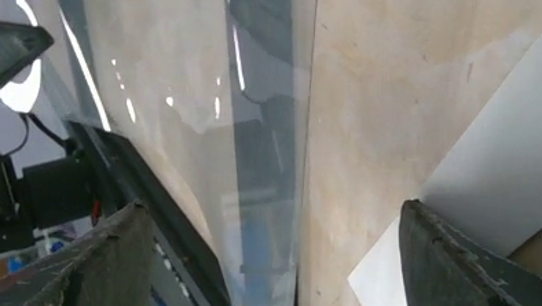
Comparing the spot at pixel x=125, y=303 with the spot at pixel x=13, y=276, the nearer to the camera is the spot at pixel x=13, y=276.
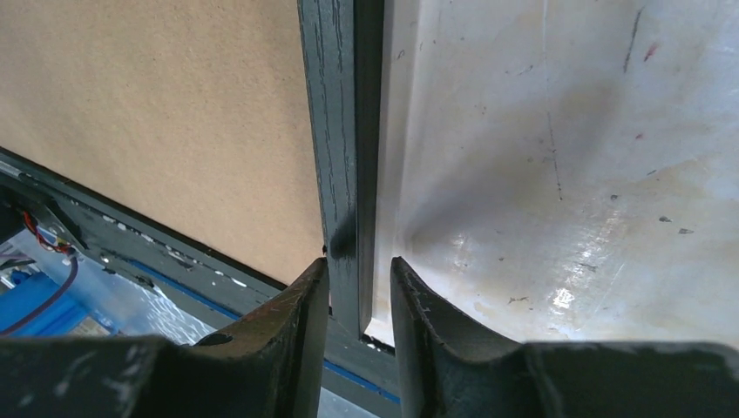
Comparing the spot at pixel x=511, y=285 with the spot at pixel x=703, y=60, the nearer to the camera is the spot at pixel x=703, y=60.
